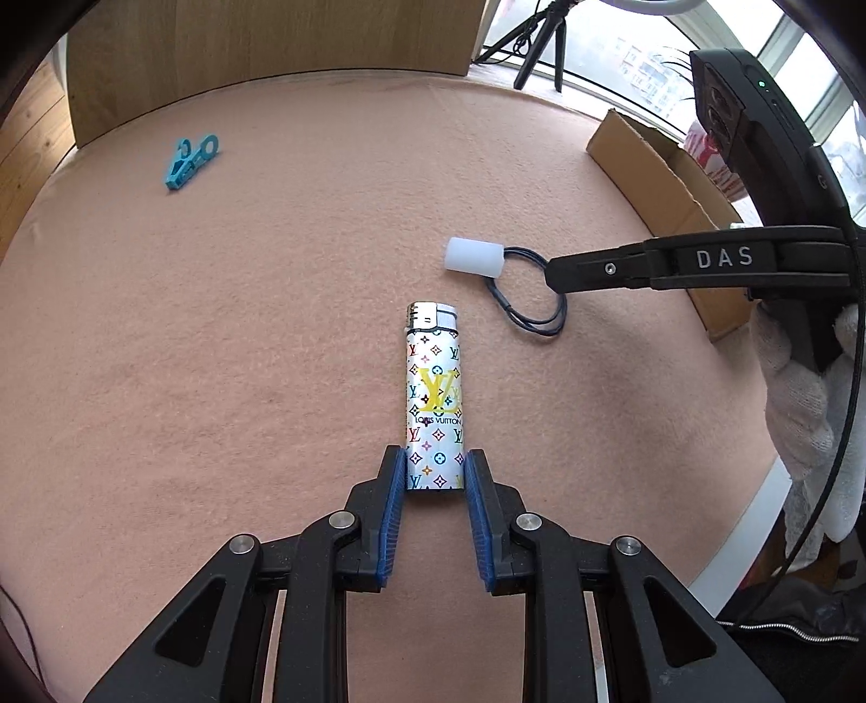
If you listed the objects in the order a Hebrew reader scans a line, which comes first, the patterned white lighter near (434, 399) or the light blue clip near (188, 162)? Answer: the patterned white lighter
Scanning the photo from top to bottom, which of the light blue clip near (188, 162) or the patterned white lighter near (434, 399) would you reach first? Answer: the light blue clip
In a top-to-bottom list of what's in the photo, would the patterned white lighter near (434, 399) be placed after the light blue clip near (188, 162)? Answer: yes
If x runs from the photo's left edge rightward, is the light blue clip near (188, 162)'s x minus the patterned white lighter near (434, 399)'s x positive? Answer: no
